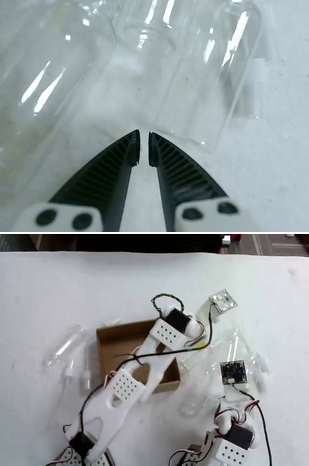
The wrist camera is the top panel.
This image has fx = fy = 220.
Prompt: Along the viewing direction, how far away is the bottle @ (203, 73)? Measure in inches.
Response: The bottle @ (203, 73) sits about 6.9 inches away.

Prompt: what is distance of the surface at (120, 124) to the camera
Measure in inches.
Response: It's roughly 5.9 inches from the lens.

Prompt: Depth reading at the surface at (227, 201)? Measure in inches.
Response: Its depth is about 3.2 inches.

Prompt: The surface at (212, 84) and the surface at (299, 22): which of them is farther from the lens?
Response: The surface at (299, 22), it's more distant.

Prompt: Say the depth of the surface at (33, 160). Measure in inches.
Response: Approximately 5.1 inches.

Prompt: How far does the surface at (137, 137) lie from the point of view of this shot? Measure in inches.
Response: It's roughly 5.2 inches from the lens.

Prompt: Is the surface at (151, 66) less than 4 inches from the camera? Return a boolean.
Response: false

